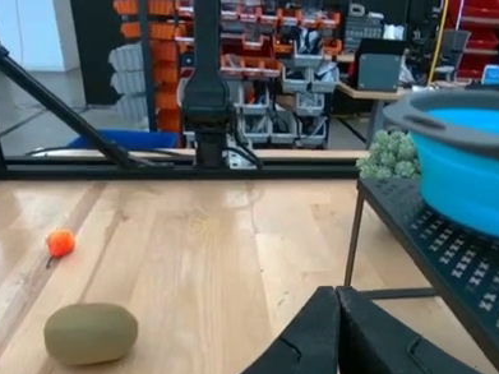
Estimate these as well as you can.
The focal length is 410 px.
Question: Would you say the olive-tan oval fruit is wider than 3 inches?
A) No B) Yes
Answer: A

